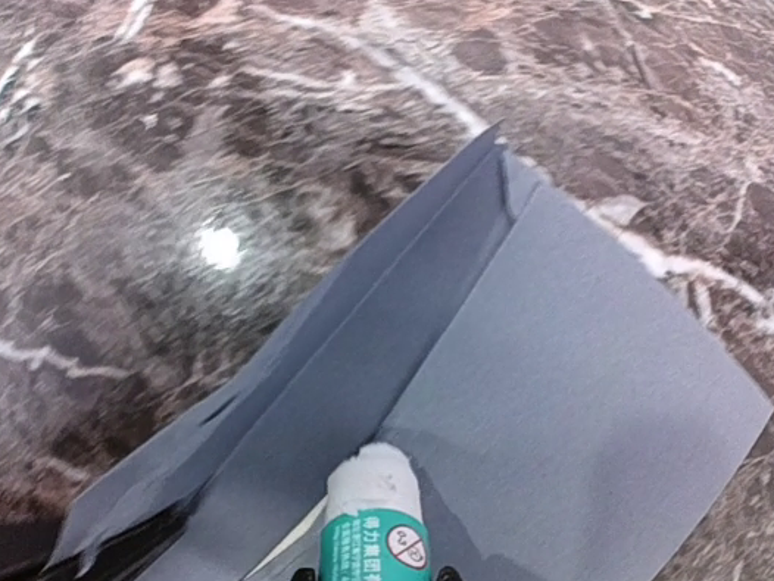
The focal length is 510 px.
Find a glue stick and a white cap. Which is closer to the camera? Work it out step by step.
Glue stick: at (375, 575), depth: about 8.4 cm
White cap: at (375, 478), depth: about 11.0 cm
Depths: 8.4 < 11.0
Answer: glue stick
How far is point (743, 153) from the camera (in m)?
0.12
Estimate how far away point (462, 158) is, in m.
0.12
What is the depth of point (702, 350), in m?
0.12
